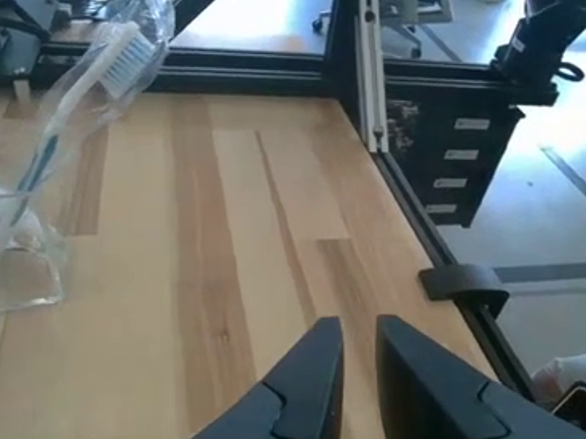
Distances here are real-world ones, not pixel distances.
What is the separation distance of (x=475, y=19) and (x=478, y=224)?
228.1cm

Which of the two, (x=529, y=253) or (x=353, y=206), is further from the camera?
(x=529, y=253)

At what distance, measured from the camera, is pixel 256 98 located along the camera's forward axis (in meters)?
0.55

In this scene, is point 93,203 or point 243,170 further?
point 243,170

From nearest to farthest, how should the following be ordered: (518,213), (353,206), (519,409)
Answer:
(519,409) → (353,206) → (518,213)

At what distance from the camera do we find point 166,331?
0.30 meters

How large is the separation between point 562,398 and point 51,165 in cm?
27.9

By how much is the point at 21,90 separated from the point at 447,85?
43.5 cm

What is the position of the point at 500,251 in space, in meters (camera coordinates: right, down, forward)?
(0.712, 0.110, 1.736)

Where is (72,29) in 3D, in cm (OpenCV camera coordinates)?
(-25.3, -21.8, 61.2)

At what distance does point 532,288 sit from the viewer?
5.274 feet

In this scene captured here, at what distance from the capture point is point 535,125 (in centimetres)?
255.4

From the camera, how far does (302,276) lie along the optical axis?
0.34m

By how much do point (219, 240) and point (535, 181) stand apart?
6.810 feet

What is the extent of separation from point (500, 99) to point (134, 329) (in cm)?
49.5

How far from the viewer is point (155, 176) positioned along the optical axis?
1.363 ft

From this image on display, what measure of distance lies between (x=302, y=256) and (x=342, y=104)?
0.808ft

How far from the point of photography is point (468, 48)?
10.121 ft

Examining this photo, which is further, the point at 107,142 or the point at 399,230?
the point at 107,142

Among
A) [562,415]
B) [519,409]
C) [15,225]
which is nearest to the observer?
[519,409]

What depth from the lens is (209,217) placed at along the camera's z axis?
0.38 m

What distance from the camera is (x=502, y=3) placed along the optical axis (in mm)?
3907

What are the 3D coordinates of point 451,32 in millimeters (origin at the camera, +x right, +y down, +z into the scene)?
(998, -1175, 3250)
